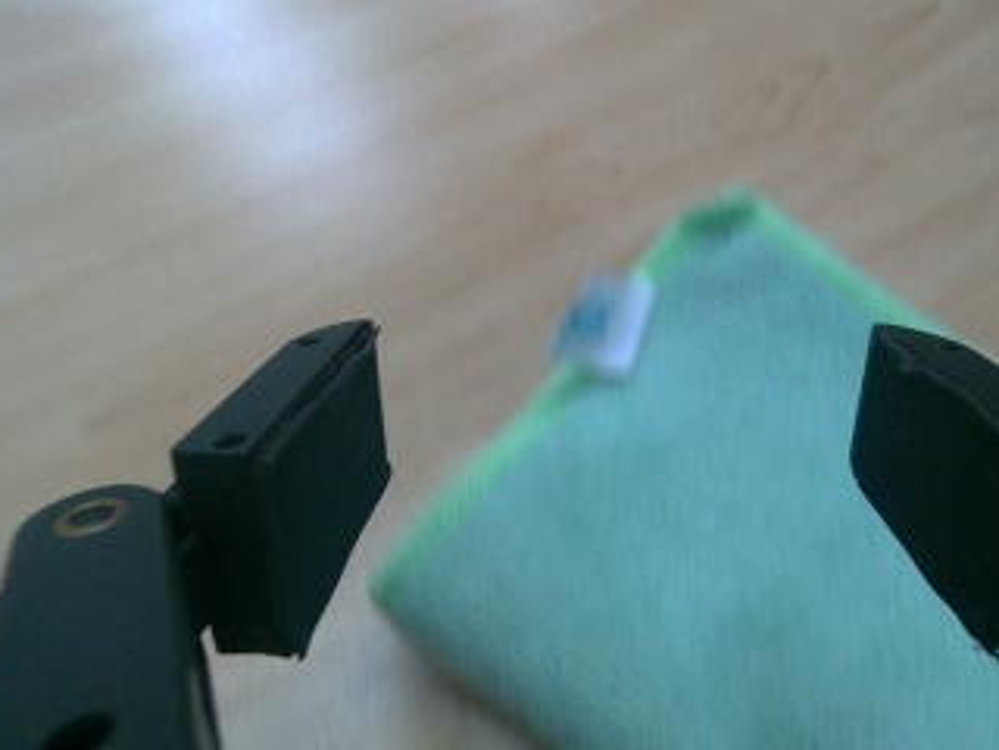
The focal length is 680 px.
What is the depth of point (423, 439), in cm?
15.8
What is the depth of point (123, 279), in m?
0.177
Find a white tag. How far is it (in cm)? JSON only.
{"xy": [607, 323], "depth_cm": 17.8}
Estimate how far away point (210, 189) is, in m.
0.195
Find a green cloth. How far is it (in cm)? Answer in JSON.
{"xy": [728, 548], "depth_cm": 14.8}
